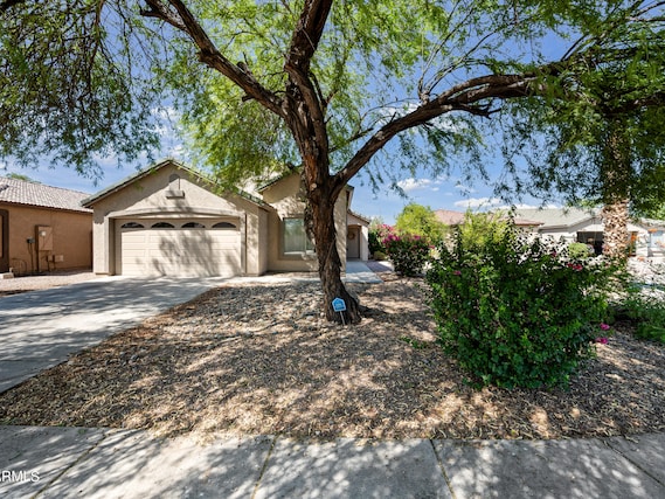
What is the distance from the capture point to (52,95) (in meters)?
5.52

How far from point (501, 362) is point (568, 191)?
4.08 meters

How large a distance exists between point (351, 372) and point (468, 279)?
1702 mm

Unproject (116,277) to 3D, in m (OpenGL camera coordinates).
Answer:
(-7.95, -1.03, -11.93)

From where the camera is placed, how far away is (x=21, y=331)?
559 centimetres

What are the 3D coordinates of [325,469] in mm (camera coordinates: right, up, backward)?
(-51, -1576, -2346)

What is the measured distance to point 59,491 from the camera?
2.17m

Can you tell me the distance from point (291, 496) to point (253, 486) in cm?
28

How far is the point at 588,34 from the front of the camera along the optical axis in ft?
10.4

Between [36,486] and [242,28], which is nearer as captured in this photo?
[36,486]

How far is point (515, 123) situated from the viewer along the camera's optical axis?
5.69 meters

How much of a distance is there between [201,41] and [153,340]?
447 centimetres

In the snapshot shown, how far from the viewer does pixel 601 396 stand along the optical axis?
3.33 meters

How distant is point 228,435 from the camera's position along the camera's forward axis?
8.96ft

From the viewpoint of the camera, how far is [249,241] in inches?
480

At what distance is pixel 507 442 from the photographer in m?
2.64

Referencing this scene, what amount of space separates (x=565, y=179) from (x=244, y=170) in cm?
704

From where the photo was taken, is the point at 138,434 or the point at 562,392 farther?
the point at 562,392

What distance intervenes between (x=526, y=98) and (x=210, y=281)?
33.2ft

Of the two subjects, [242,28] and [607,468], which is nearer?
[607,468]

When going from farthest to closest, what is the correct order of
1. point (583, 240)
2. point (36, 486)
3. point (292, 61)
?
point (583, 240) → point (292, 61) → point (36, 486)

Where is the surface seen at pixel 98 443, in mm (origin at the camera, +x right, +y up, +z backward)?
(-1903, -1578, -2643)

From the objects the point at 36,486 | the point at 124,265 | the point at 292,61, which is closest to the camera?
the point at 36,486
